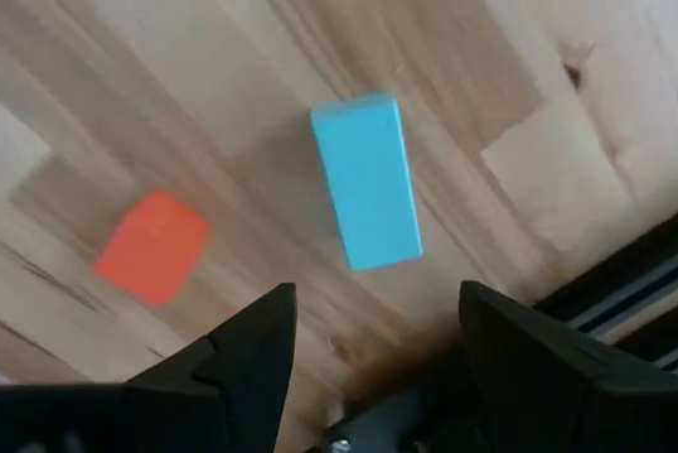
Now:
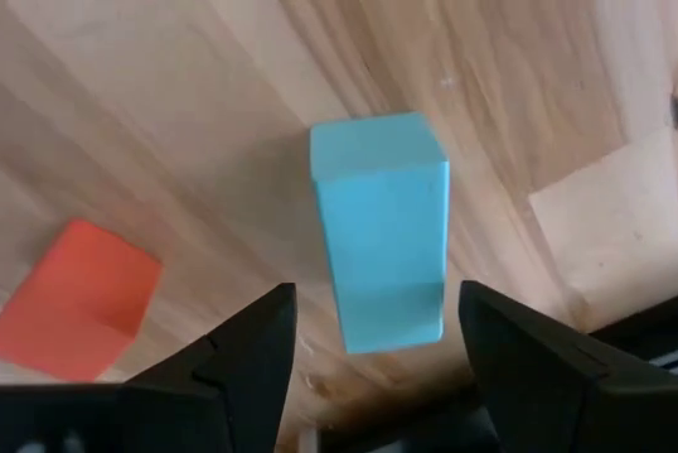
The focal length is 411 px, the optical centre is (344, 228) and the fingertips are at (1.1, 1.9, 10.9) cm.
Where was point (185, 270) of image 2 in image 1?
[229, 232]
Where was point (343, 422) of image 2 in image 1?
[365, 388]
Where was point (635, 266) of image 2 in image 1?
[588, 209]
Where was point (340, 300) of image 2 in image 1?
[344, 234]
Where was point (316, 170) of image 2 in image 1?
[315, 124]
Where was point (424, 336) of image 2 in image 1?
[409, 252]
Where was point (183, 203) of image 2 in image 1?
[229, 175]
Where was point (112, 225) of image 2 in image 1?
[182, 195]
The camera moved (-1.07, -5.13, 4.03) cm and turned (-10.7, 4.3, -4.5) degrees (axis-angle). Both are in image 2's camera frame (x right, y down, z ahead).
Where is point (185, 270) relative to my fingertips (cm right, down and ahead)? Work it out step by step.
Match in image 1: (229, 232)
Lens distortion: small
With the camera's turn undone = (229, 232) rotated by (10.7, -4.3, 4.5) degrees = (196, 143)
Shift in y = 143 − 270 = -127 px
Pixels from centre = 143 − 228 = -85 px
Depth = (focal length × move down − pixels from centre × move ahead) / shift = (411 × (-5.13) − (-85) × 4.03) / (-127) = (-2108.43 − (-342.55)) / (-127) = -1765.88 / (-127) = 13.9 cm
Right of the camera = (x − centre x) × depth / focal length = (185 − 344) × 13.9 / 411 = -5.4 cm
Down from the camera = (y − centre y) × depth / focal length = (270 − 228) × 13.9 / 411 = 1.4 cm
From the fingertips = (right, down, depth) − fingertips = (-5.4, 1.4, 13.9) − (1.1, 1.9, 10.9) = (-6.5, -0.5, 3.0) cm
Between the fingers? no
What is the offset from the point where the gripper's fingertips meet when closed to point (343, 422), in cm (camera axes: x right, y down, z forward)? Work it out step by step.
Match in image 1: (365, 388)
Lens distortion: small
With the camera's turn undone = (365, 388) rotated by (10.7, -4.3, 4.5) degrees = (325, 305)
Shift in y = 305 − 422 = -117 px
Pixels from centre = 305 − 228 = 77 px
Depth = (focal length × move down − pixels from centre × move ahead) / shift = (411 × (-5.13) − 77 × 4.03) / (-117) = (-2108.43 − 310.31) / (-117) = -2418.74 / (-117) = 20.7 cm
Right of the camera = (x − centre x) × depth / focal length = (343 − 344) × 20.7 / 411 = -0.1 cm
Down from the camera = (y − centre y) × depth / focal length = (422 − 228) × 20.7 / 411 = 9.8 cm
From the fingertips = (right, down, depth) − fingertips = (-0.1, 9.8, 20.7) − (1.1, 1.9, 10.9) = (-1.2, 7.9, 9.8) cm
Between the fingers? no
